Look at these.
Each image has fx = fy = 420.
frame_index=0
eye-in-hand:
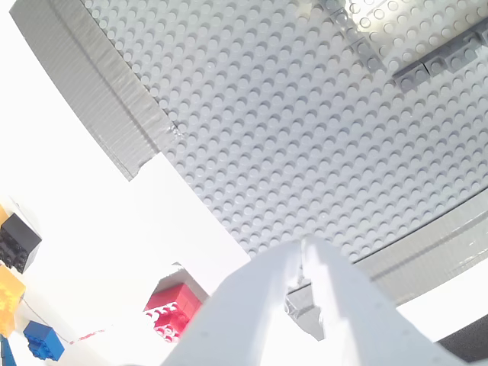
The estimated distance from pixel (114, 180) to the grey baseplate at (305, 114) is twelve centimetres.
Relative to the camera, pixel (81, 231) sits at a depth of twenty-five centimetres.
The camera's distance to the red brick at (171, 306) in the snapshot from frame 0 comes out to twenty-four centimetres.
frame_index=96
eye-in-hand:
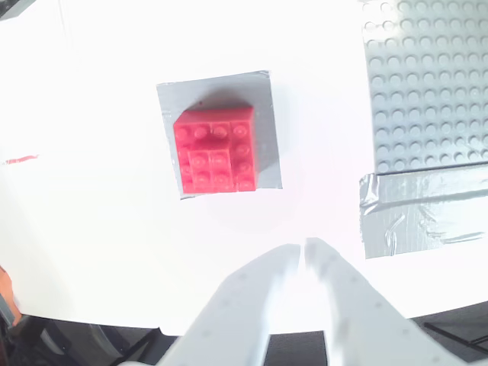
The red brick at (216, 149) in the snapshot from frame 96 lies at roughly sixteen centimetres from the camera.
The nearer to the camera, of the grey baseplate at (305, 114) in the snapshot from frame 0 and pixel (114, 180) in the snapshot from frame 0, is the grey baseplate at (305, 114) in the snapshot from frame 0.
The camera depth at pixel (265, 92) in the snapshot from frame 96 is eighteen centimetres.
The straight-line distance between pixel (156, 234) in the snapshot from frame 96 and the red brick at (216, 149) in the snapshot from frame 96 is eight centimetres.
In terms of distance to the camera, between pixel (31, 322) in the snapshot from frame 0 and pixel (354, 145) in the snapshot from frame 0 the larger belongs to pixel (31, 322) in the snapshot from frame 0.
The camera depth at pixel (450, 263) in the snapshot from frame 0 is twenty-two centimetres.
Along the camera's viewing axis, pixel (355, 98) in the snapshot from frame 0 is nineteen centimetres out.
